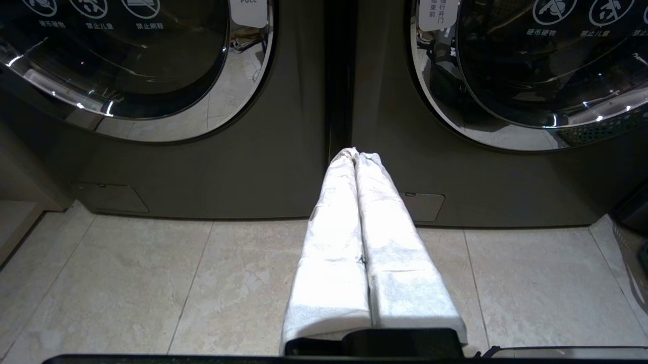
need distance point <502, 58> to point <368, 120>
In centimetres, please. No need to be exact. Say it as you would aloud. twenty-four centimetres
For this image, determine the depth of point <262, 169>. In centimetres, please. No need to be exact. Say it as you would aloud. seventy-five centimetres
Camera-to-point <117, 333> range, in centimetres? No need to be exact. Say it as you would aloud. seventy-five centimetres
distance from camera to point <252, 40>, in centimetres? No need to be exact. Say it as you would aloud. fifty-one centimetres
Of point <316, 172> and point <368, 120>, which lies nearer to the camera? point <368, 120>
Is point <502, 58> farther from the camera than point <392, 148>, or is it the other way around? point <392, 148>
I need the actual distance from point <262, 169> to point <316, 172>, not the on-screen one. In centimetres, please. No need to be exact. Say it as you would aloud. twelve centimetres
